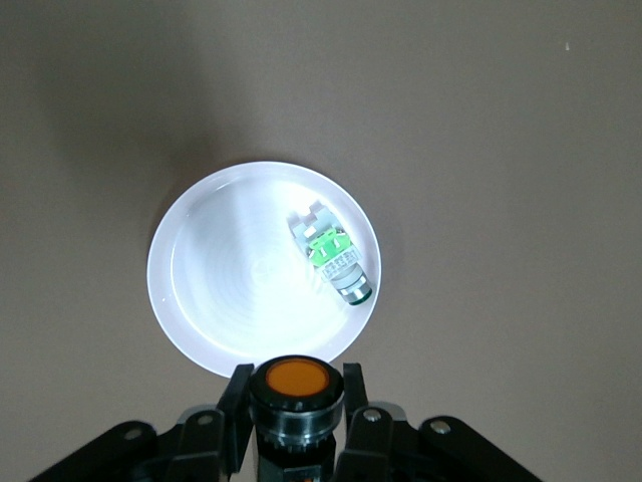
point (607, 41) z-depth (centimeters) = 32.7
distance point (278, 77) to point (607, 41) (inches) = 11.1
